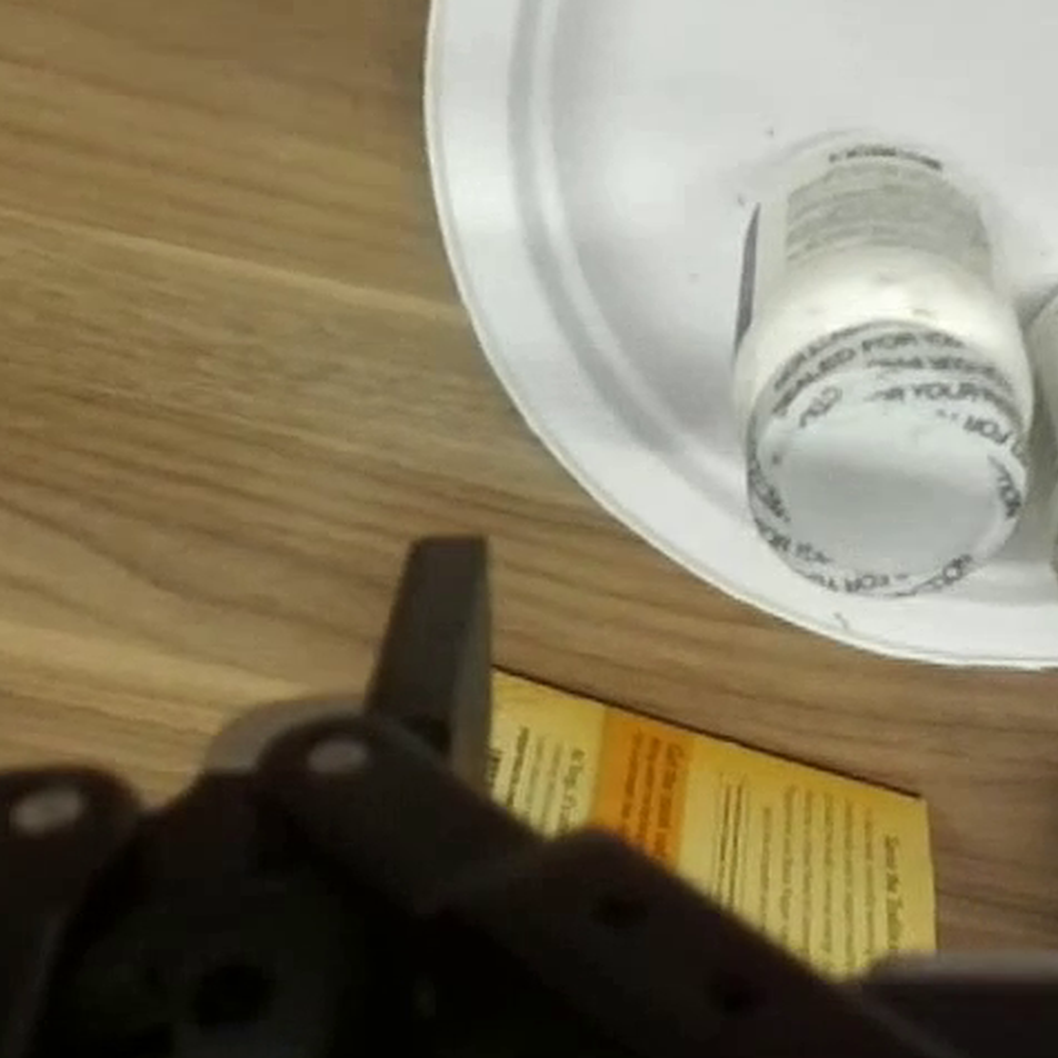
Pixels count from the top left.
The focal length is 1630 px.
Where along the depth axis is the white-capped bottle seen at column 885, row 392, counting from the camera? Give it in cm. 22.1 centimetres.
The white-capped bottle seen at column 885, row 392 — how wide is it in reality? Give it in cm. 4.2 centimetres.
